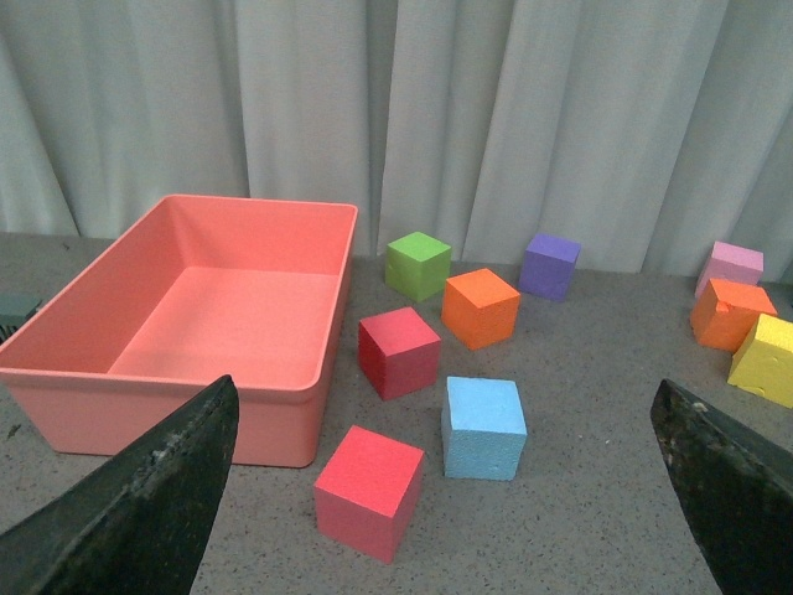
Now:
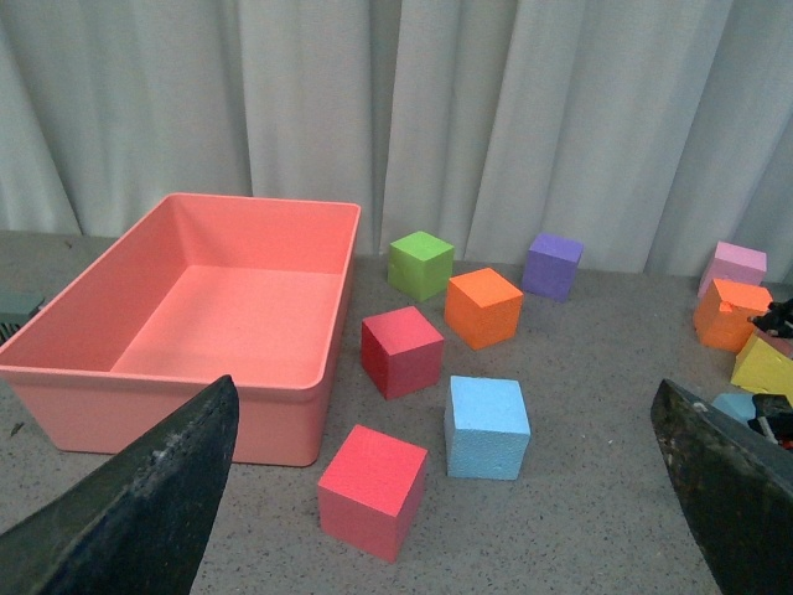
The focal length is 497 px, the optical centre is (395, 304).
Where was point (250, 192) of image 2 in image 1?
[248, 193]
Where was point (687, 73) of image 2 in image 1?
[683, 73]
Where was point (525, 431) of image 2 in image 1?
[522, 432]
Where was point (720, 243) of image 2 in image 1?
[717, 243]
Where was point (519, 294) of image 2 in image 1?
[516, 294]
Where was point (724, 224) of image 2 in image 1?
[721, 224]
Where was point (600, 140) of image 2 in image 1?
[597, 140]
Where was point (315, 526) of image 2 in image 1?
[312, 527]
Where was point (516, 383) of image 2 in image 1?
[512, 384]
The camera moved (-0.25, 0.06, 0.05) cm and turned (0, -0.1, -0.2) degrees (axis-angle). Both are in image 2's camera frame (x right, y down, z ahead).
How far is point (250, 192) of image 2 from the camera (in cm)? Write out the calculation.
In image 1: (248, 193)
Lens distortion: small
Without the rotation = (248, 193) rotated by (0, 0.1, 0.2) degrees = (249, 193)
Parallax in x = 249 - 250 = -1 px, too small to triangulate
Estimated depth ≈ 71.8 cm
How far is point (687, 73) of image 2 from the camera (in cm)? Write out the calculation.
In image 1: (683, 73)
Lens distortion: small
Without the rotation = (683, 73) rotated by (0, 0.1, 0.2) degrees = (685, 74)
Parallax in x = 685 - 687 = -2 px, too small to triangulate
Estimated depth ≈ 57.2 cm
